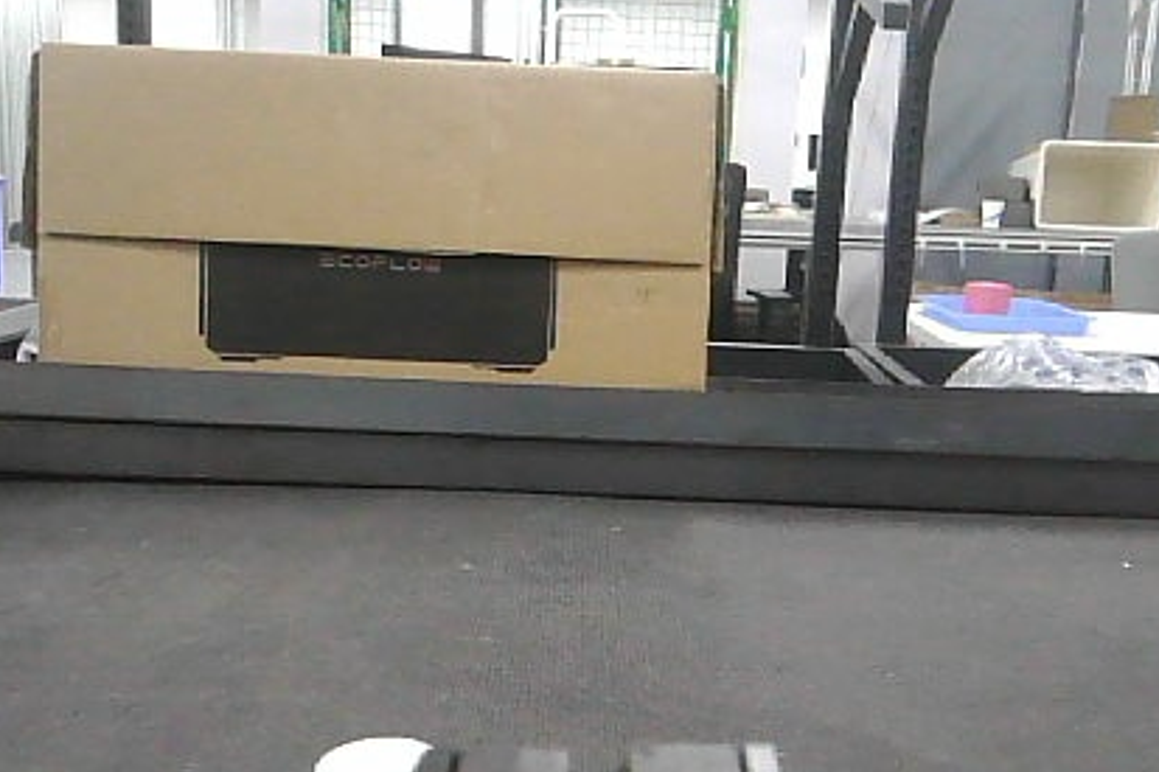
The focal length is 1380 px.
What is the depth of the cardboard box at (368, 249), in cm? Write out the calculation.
Actual span ≈ 21.1 cm
Opposite edges: (363, 374), (377, 60)
Span in the image = sqrt((377 - 363)^2 + (374 - 60)^2) = 314 px
Distance from the camera = focal length * actual span / span in the image = 1380 * 21.1 / 314 = 92.7 cm
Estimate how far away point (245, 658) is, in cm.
64.4
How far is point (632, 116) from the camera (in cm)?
91.8
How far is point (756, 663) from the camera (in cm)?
66.2
